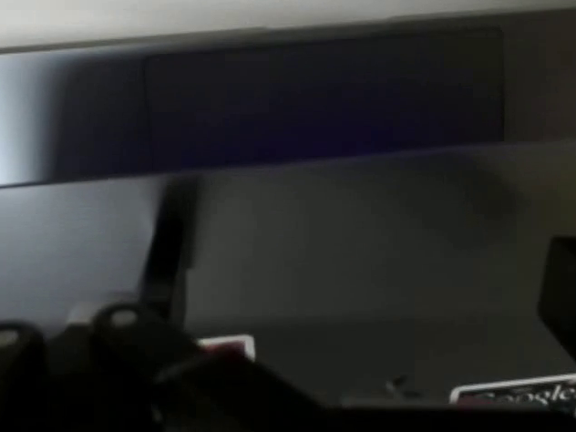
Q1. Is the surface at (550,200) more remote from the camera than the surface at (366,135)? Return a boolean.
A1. False

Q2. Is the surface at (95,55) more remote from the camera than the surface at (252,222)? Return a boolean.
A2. True

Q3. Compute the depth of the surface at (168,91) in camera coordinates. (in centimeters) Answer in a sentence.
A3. The distance between the lens and the surface at (168,91) is 24.7 cm.

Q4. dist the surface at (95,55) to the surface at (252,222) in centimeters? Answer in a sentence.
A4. The distance from the surface at (95,55) to the surface at (252,222) is 11.9 cm.

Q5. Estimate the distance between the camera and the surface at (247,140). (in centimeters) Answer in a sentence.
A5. Looking through the camera, the surface at (247,140) is about 25.5 cm away.

